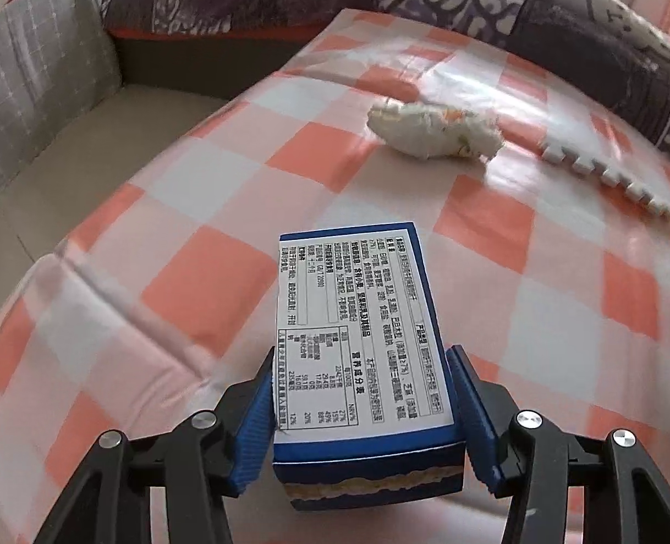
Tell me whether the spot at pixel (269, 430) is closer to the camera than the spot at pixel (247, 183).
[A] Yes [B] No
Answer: A
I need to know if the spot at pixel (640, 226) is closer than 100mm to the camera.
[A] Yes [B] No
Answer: B
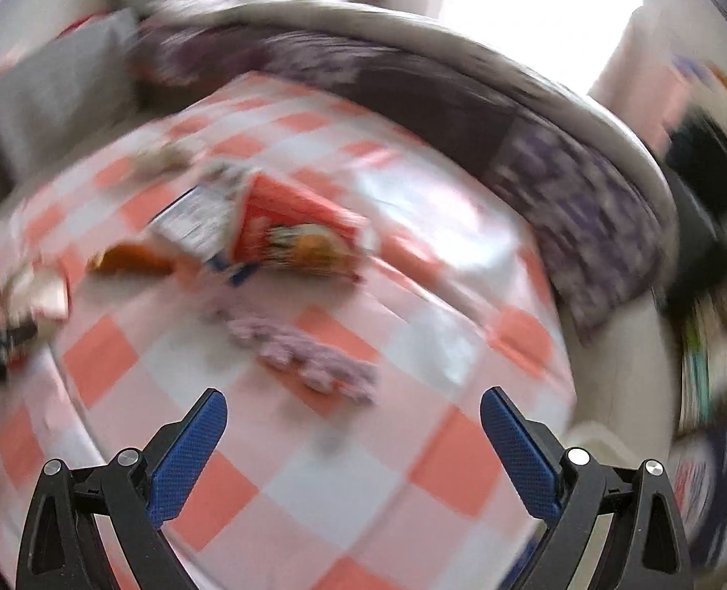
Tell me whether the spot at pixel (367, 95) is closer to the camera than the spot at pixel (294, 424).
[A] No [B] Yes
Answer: A
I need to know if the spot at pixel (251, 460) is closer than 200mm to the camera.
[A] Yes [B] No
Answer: A
